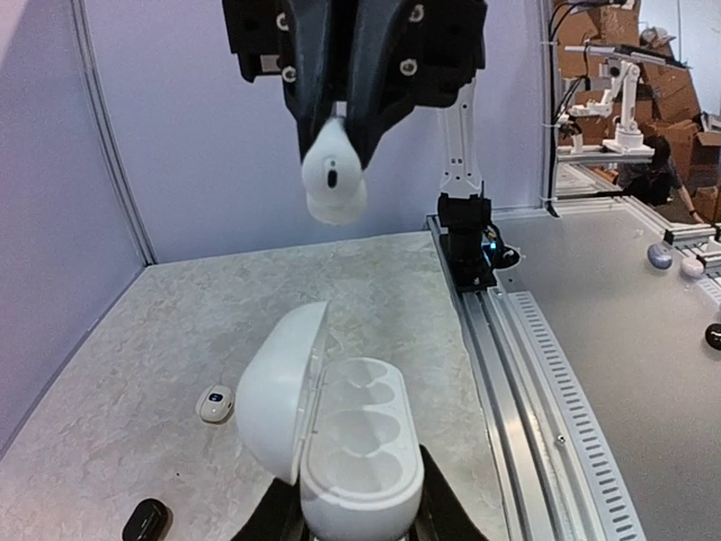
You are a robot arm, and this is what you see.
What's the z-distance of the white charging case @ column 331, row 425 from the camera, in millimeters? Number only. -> 76
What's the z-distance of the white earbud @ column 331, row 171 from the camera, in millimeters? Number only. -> 77
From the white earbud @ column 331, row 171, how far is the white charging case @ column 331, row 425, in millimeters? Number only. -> 53
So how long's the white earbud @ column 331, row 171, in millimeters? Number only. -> 22
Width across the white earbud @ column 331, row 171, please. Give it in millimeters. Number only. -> 13
